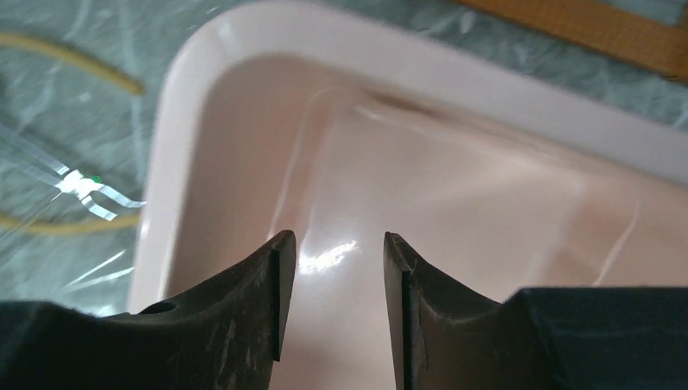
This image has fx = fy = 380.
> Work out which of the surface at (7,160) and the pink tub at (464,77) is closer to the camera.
pink tub at (464,77)
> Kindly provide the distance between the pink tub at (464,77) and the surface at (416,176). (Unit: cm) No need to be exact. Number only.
15
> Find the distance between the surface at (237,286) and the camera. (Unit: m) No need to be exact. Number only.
0.09
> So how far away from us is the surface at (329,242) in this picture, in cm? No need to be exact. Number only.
25
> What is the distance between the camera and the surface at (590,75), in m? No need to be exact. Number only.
0.21
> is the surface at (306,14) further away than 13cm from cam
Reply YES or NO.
NO
